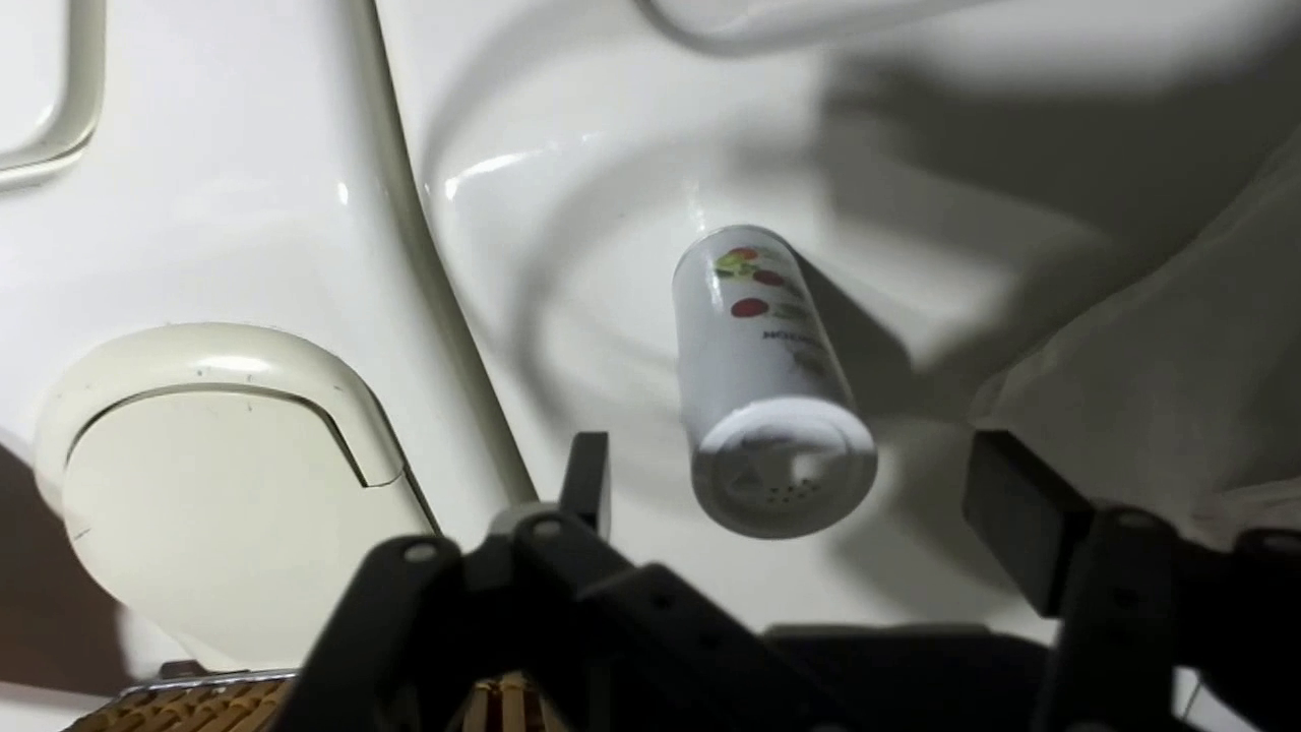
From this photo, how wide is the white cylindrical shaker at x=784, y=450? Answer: 3.7 cm
